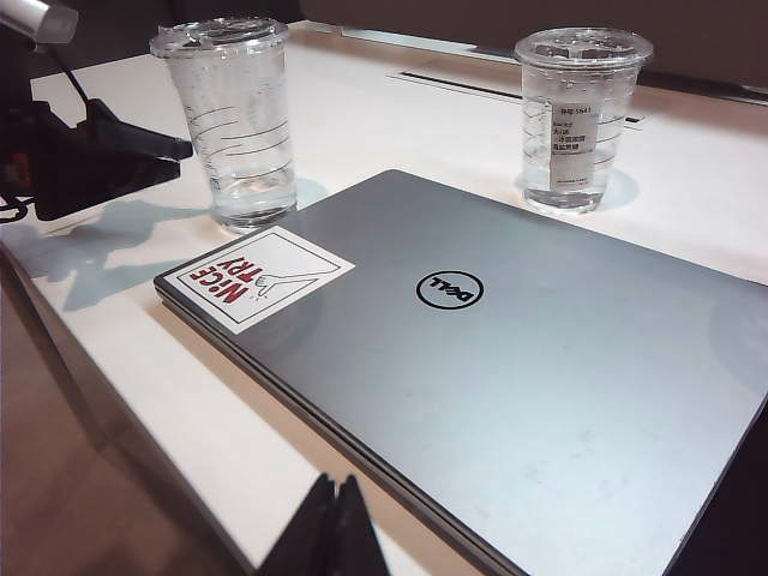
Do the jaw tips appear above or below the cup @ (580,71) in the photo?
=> below
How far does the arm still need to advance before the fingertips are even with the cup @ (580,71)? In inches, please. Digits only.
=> 12.8
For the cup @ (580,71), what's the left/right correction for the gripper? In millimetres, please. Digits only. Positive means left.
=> -128
